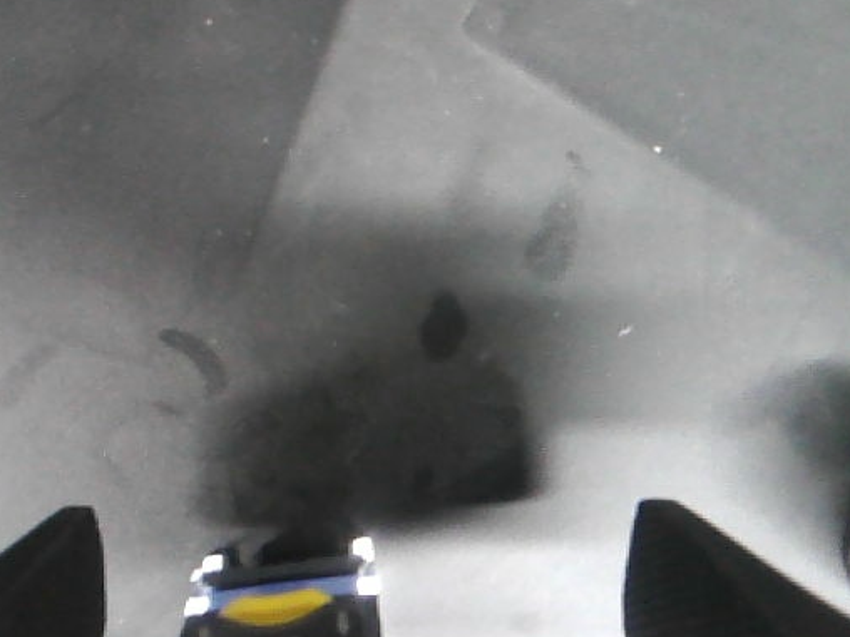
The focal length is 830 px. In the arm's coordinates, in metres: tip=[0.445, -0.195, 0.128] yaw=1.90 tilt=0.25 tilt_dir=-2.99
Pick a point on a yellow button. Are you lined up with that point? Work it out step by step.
Yellow button: pixel (283, 607)
Where the gripper would land: (366, 565)
Offset right in the image ≈ -0.011 m
Offset up in the image ≈ -0.002 m
Image right, in the arm's axes = (cos(yaw), sin(yaw)) = (cos(1.90), sin(1.90)) = (-0.323, 0.946)
Image up, in the arm's axes = (-sin(yaw), cos(yaw)) = (-0.946, -0.323)
Move = offset right × image right + offset up × image up = -0.011 × (-0.323, 0.946) + (-0.002) × (-0.946, -0.323) = (0.005, -0.010) m
Target = tip + move = (0.445, -0.195) + (0.005, -0.010) = (0.450, -0.205) m
Length of the move = √(0.005² + (-0.010)²) = 0.011 m
Lined up (within 0.02 m)? 0.011 < 0.02, so yes
